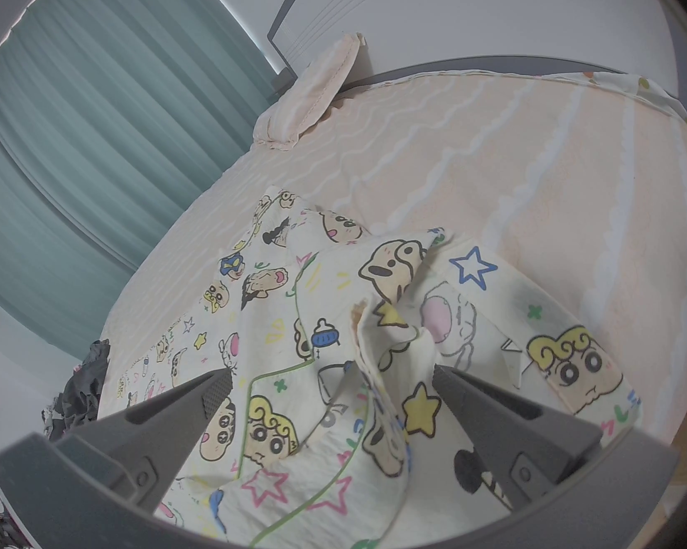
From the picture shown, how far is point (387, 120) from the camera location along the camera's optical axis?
0.974ft

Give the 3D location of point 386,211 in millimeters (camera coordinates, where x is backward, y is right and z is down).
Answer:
(-187, 40, -56)

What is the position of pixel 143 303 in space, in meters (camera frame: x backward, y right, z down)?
(-0.488, -0.603, 0.097)

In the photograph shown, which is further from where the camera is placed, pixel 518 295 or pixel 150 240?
pixel 150 240

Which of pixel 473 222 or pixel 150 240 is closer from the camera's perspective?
pixel 473 222

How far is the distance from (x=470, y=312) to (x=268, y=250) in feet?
0.664

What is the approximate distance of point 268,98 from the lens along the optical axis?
3.774 feet

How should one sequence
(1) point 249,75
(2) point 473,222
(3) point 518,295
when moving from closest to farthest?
(3) point 518,295
(2) point 473,222
(1) point 249,75

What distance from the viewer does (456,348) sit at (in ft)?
0.345

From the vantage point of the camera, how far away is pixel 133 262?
118.1 cm

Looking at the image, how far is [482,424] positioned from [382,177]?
222mm

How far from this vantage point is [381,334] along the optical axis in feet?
0.354

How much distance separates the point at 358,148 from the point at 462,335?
0.936 ft

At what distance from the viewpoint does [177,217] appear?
1.229m

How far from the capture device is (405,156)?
219mm

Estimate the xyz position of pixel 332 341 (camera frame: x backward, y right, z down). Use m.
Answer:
(-0.124, -0.006, 0.040)

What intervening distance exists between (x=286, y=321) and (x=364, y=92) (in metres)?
0.722

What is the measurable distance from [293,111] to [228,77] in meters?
1.080

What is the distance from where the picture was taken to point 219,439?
12.8cm

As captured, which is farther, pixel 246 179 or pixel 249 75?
pixel 249 75

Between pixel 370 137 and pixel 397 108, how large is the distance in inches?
4.35

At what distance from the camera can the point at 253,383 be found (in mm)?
121

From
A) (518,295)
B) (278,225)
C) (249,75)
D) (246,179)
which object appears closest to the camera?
(518,295)
